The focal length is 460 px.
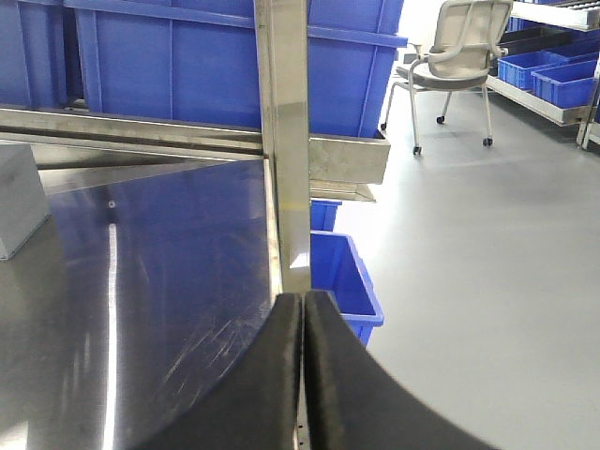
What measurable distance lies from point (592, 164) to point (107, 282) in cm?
289.6

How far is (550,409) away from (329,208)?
789mm

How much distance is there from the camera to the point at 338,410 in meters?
0.07

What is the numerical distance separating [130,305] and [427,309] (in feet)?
4.47

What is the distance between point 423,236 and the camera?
78.00 inches

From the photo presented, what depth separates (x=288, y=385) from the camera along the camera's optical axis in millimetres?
76

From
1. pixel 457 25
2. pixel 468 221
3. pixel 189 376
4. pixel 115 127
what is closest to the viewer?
pixel 189 376

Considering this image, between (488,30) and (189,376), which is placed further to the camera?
(488,30)

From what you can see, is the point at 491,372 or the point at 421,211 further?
the point at 421,211

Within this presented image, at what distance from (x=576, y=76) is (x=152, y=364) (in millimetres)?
3555

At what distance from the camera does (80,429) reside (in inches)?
10.40

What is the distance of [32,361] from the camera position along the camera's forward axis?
31.0 centimetres

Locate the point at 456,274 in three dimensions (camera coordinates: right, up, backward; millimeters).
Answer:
(590, -241, -1746)

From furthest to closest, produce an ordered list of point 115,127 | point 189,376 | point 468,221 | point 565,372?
point 468,221 → point 565,372 → point 115,127 → point 189,376

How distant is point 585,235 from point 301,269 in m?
1.73

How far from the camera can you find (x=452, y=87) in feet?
9.18

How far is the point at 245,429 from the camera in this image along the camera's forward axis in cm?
6.2

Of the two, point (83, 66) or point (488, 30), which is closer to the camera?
point (83, 66)

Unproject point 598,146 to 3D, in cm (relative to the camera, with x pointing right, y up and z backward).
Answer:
(181.5, 38.3, -283.2)

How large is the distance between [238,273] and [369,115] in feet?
1.39

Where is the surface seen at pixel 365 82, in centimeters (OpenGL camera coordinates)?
(10.2, 19.5, -70.8)

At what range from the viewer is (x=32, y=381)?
295mm

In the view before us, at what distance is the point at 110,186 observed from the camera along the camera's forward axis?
56.7 cm
